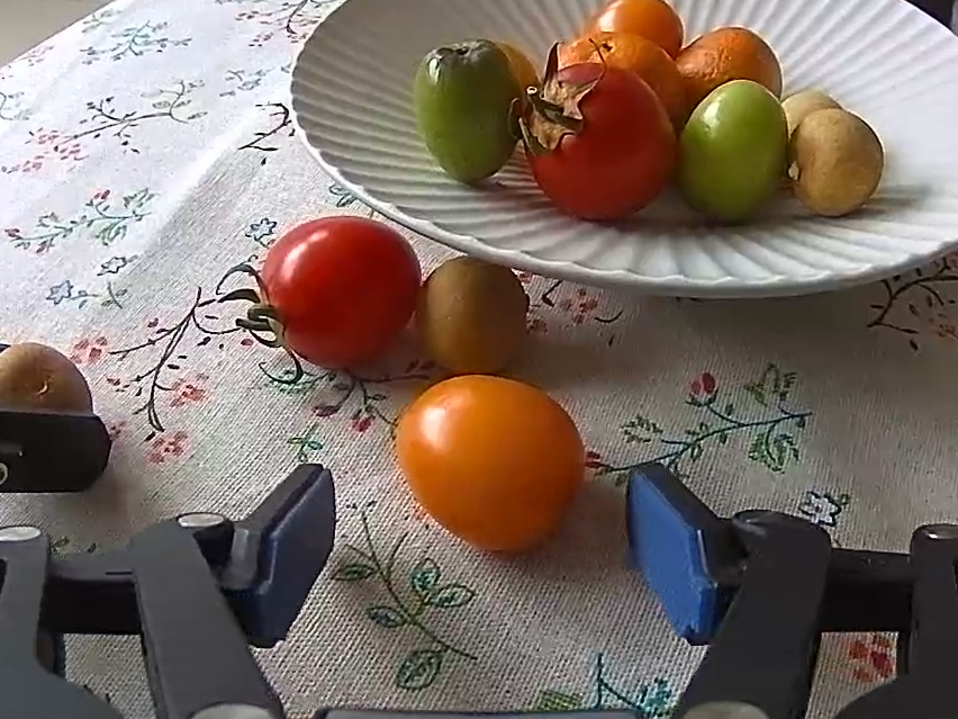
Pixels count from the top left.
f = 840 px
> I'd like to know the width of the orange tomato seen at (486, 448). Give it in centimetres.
It measures about 3.6 cm.
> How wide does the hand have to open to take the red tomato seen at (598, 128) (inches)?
About 1.4 in, judging by the image.
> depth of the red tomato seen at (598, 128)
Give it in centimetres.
Its depth is about 18.7 cm.
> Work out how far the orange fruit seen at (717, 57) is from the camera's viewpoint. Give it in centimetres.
The depth is 23.4 cm.
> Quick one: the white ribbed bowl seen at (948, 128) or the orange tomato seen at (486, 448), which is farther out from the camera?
I'd go with the white ribbed bowl.
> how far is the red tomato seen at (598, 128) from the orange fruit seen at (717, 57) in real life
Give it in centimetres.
Straight line: 7.2 cm.
